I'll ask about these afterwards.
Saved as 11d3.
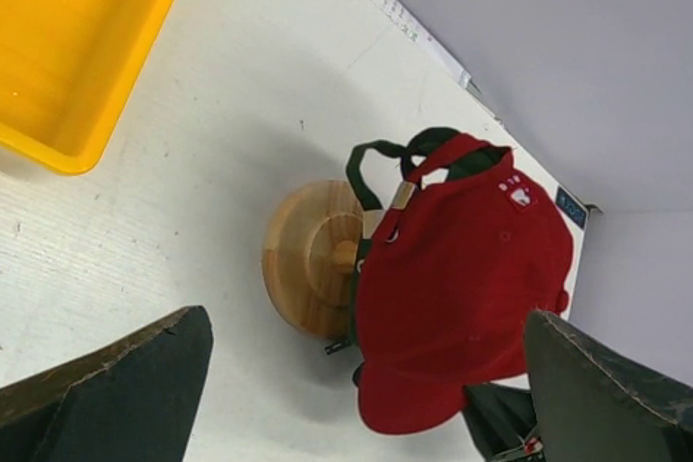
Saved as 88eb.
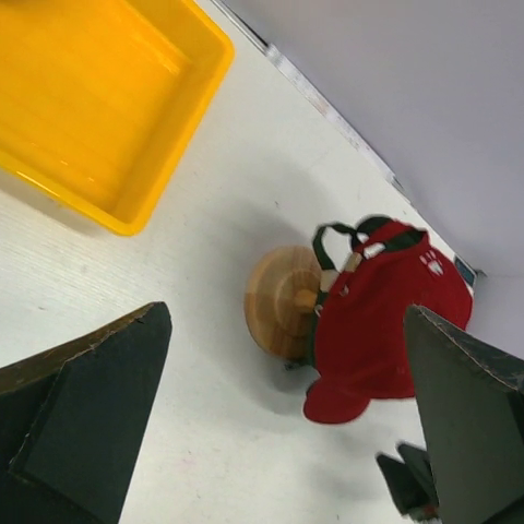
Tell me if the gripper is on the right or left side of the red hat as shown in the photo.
Left
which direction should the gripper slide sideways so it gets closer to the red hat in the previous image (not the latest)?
Right
